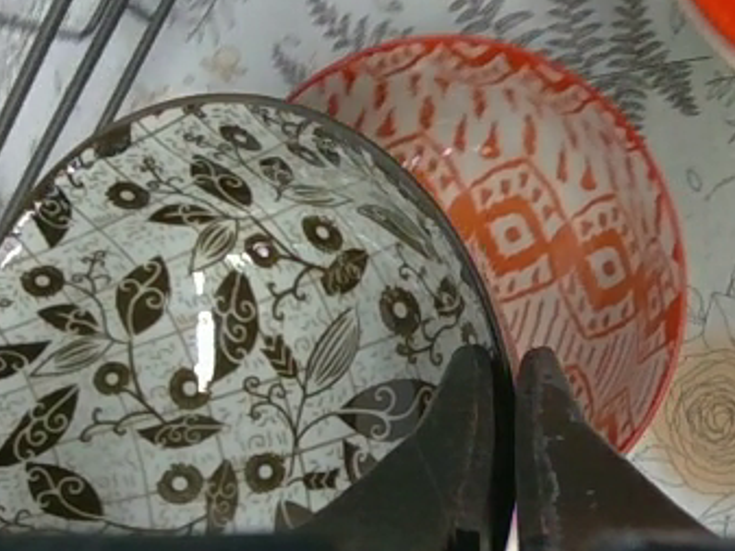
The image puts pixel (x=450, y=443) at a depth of 102 mm.
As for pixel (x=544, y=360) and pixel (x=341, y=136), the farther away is pixel (x=341, y=136).
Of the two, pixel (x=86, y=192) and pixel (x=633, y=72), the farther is pixel (x=633, y=72).
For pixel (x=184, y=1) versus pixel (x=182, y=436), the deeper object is pixel (x=184, y=1).
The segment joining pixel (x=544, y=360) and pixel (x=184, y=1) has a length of 215 mm.
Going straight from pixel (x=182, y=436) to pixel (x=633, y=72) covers 153 mm.
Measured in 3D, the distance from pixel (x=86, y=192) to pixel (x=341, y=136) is 56 mm.
